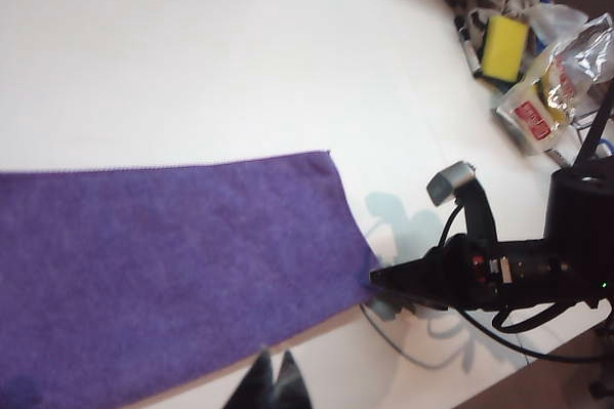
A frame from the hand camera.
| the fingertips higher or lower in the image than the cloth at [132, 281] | lower |
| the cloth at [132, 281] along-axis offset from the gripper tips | 15.8 cm |
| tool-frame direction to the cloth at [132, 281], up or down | down |
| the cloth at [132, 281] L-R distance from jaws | 10.9 cm to the left |
